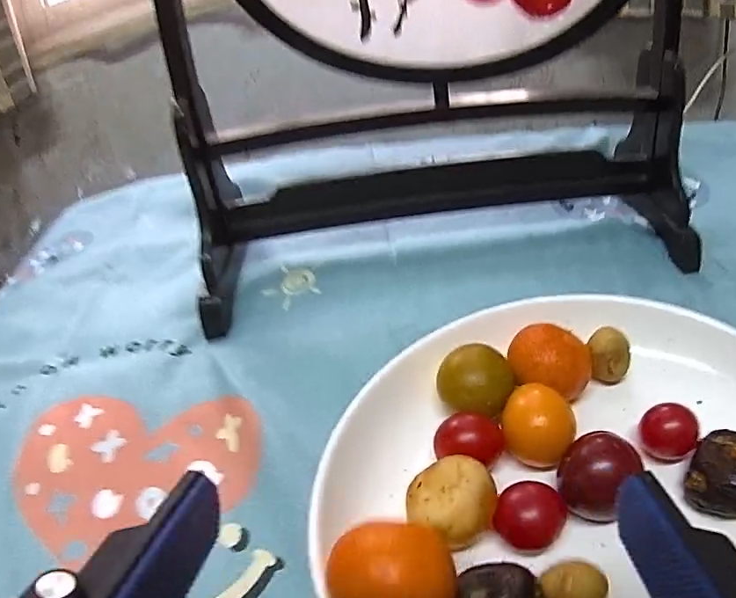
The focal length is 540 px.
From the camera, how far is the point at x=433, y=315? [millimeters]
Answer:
Estimated at 337mm.
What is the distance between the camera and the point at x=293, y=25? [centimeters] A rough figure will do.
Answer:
I'd estimate 33cm.
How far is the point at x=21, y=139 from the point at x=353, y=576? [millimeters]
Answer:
Close to 1158mm.
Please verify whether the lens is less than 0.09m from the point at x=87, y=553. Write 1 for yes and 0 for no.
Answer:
0
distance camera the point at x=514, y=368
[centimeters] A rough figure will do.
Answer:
26cm from the camera.
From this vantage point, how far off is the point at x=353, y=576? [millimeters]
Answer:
Depth: 167mm.
